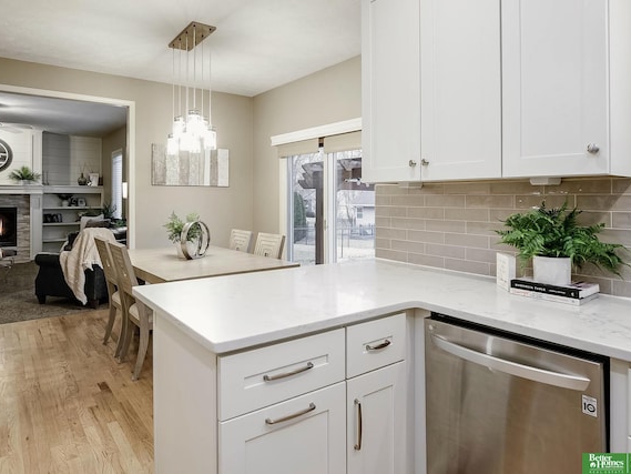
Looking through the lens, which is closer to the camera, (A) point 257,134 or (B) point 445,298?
(B) point 445,298

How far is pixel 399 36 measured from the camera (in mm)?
1952

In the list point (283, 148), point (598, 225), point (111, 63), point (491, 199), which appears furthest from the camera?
point (283, 148)

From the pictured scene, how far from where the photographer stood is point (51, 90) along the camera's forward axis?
4286 millimetres

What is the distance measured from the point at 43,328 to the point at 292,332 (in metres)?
3.94

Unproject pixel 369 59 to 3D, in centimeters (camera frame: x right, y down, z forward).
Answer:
(26, -86, 211)

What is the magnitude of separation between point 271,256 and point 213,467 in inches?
112

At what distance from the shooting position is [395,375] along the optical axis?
1502mm

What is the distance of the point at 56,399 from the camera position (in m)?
2.66

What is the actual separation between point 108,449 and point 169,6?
2814mm

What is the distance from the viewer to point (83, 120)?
7575mm

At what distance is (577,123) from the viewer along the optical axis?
55.9 inches

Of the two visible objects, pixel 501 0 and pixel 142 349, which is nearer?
pixel 501 0

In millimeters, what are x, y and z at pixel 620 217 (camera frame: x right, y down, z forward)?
(1080, -71, 1565)

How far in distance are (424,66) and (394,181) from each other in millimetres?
511

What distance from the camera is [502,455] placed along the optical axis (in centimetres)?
130

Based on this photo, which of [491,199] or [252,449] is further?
[491,199]

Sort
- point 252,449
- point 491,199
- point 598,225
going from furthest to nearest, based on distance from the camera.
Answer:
point 491,199 > point 598,225 > point 252,449

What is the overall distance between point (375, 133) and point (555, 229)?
2.95 ft

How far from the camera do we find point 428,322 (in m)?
1.52

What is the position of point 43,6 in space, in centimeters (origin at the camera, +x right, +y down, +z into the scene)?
(-191, -162, 302)

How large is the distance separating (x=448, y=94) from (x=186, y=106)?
3993 millimetres

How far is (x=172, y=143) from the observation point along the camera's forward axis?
3484 mm
